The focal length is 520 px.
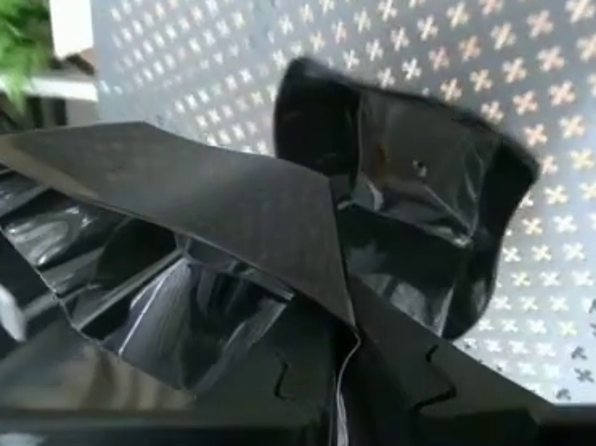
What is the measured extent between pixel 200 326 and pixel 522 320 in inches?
5.40

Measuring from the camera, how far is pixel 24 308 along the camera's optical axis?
170.8 centimetres

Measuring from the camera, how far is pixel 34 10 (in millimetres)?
442

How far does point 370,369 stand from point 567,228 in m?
0.131

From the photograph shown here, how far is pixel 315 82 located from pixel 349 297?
138 millimetres

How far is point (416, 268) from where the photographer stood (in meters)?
0.204

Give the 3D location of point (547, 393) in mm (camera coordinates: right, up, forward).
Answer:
(105, -72, 220)

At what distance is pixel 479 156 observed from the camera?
0.598 feet

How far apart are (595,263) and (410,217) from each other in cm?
6.7

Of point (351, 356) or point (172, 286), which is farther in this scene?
point (172, 286)

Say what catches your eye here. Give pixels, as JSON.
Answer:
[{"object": "black square mini plate", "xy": [153, 233]}]

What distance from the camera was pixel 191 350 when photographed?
0.443ft

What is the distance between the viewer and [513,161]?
0.178 meters

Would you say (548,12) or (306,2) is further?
(306,2)

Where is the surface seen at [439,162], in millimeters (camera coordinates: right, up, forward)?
(52, 22, 191)

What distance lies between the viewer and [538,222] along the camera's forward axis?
7.24 inches

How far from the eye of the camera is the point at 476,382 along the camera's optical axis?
2.54 inches

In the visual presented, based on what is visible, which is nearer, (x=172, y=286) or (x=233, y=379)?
(x=233, y=379)
